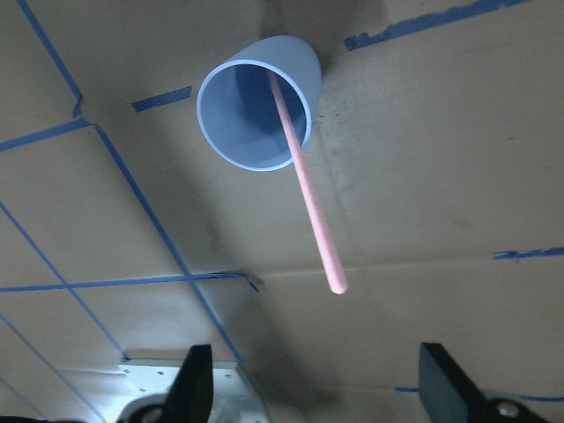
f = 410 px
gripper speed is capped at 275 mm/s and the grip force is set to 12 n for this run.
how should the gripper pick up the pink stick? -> gently, by its exposed end
please estimate depth for the spot at (441, 248)
Use centimeters. Roughly is fine. -> approx. 42cm
Depth-wise, which is further back, the spot at (538, 92) or the point seen at (308, 203)? -> the spot at (538, 92)
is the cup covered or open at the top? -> open, no lid
How far away from the viewer does the spot at (550, 214) sit? Use centimeters. Roughly is fine. -> approx. 37cm
From the camera, how far is the spot at (487, 55)? Use centimeters. Roughly is fine. -> approx. 31cm
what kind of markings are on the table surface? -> strips of blue tape
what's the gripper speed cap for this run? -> 275 mm/s
